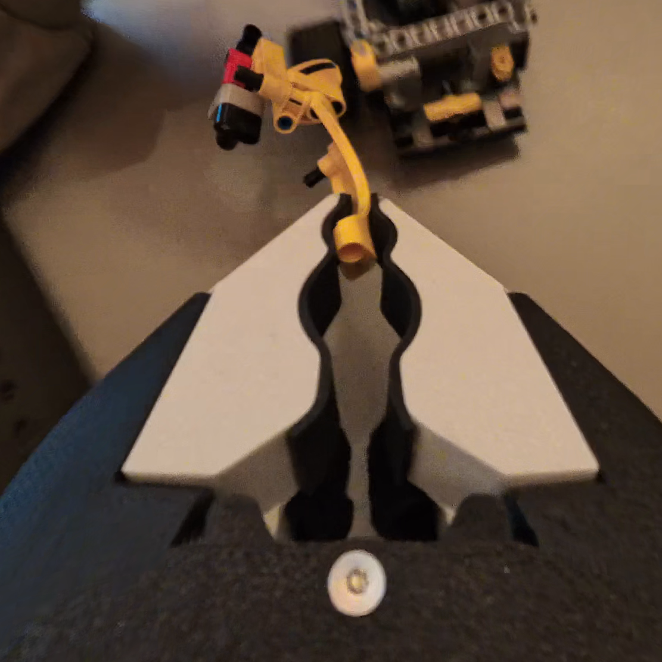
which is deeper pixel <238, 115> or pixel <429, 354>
pixel <238, 115>
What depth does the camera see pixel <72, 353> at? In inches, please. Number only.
10.3
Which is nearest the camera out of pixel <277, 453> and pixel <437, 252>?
pixel <277, 453>
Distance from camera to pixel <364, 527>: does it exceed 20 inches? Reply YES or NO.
NO
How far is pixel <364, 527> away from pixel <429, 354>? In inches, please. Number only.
5.9
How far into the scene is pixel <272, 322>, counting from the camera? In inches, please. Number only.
3.6
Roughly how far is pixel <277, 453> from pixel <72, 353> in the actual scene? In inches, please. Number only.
9.0
